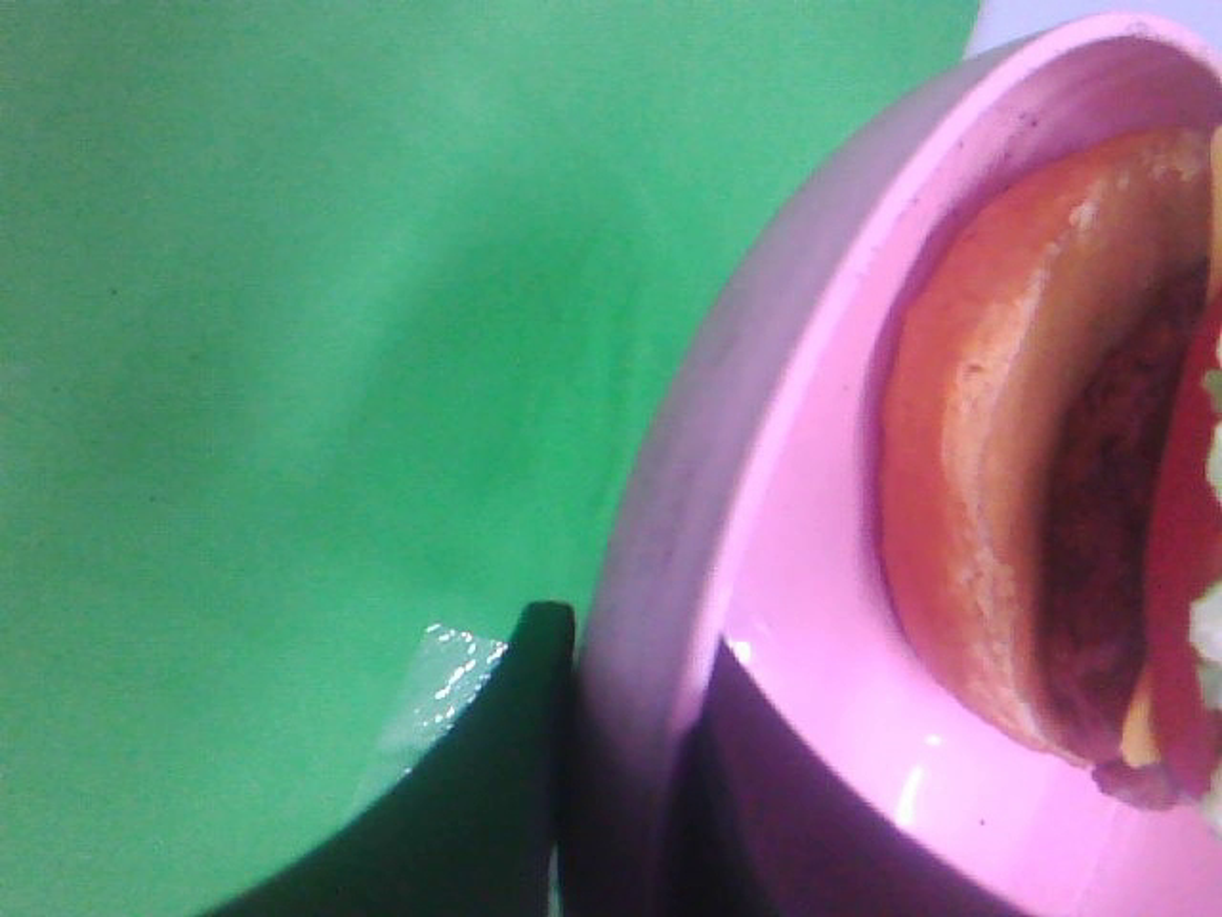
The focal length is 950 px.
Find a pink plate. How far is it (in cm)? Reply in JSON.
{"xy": [816, 277], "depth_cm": 9.3}
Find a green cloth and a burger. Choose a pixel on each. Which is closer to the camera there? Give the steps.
Green cloth: at (363, 276), depth: about 27.4 cm
Burger: at (1051, 463), depth: about 14.1 cm
Comparison: 14.1 < 27.4
Answer: burger
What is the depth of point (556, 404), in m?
0.33
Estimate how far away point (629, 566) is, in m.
0.10
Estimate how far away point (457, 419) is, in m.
0.30
